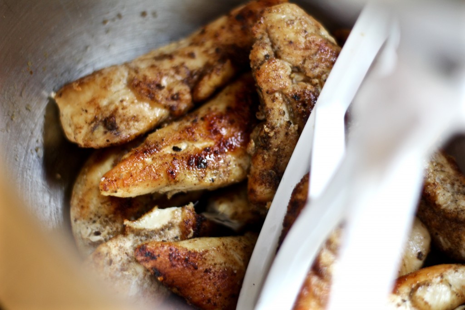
1. The browned chicken piece located at <192, 149>: more than 200 mm from the lens or not? Reply YES or NO.
YES.
2. Judging from the image, how far is the browned chicken piece located at <192, 149> from the spot at <274, 23>?
Approximately 73 mm.
3. Now find how far the spot at <65, 192> is from the spot at <297, 162>.
Approximately 134 mm.
4. At what distance from the camera does the spot at <298, 75> appear?
Approximately 273 mm.
5. At what distance from the camera does the spot at <297, 162> appear?
Approximately 249 mm.
6. The spot at <274, 23> is how far from the camera?
Approximately 278 mm.
